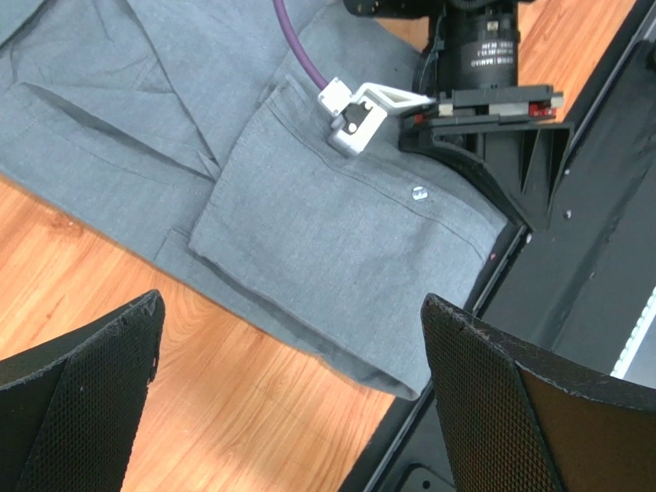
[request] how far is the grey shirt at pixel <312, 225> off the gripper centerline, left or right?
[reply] 14 mm right
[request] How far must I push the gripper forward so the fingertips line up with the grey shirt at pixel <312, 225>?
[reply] Approx. 153 mm
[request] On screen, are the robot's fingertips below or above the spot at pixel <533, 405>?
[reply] Above
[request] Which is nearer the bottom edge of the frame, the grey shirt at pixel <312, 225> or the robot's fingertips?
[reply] The robot's fingertips
